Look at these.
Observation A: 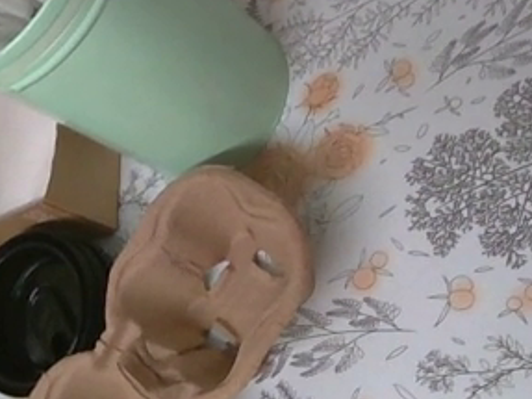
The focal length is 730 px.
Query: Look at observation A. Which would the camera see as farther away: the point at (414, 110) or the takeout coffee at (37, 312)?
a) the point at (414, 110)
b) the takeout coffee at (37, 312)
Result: b
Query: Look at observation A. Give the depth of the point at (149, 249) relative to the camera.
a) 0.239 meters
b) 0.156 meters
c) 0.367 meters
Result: c
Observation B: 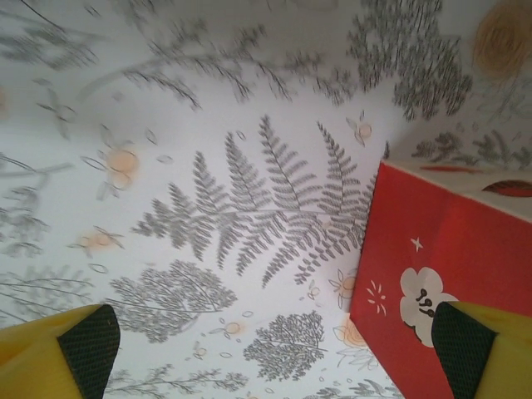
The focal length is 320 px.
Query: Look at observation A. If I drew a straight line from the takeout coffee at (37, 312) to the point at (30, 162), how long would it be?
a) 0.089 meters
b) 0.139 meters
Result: a
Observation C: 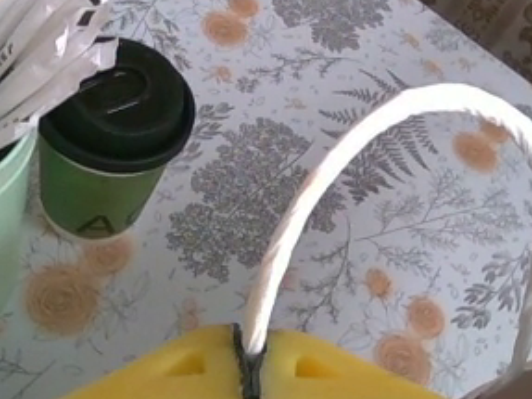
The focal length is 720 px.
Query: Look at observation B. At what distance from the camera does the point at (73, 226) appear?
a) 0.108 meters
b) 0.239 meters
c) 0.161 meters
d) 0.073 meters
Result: c
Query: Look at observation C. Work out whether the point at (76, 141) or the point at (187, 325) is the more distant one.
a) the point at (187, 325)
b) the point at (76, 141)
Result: a
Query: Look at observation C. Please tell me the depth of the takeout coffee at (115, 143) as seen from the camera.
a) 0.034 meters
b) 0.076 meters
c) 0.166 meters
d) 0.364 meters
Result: d
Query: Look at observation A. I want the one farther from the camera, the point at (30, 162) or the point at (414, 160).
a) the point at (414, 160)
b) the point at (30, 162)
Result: b
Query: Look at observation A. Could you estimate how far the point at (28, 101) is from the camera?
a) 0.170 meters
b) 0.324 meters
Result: b
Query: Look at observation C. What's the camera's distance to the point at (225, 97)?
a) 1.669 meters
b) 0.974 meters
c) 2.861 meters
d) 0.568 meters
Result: d
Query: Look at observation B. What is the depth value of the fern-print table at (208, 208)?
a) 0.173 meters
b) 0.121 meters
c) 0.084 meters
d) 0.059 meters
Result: a
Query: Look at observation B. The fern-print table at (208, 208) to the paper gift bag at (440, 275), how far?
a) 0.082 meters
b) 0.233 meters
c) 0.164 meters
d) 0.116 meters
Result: d
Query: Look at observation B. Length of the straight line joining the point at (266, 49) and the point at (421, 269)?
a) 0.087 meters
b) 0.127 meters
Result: b
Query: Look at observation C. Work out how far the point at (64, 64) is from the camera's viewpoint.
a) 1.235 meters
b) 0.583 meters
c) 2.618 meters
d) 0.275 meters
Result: d
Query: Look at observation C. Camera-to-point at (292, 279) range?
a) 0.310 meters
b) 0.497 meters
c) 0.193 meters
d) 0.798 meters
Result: b
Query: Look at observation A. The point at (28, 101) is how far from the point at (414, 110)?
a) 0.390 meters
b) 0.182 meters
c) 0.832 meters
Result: b
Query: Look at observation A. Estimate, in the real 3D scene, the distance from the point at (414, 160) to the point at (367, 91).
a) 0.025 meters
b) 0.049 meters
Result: b
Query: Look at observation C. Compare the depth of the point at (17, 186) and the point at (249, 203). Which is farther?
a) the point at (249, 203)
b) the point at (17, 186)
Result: a
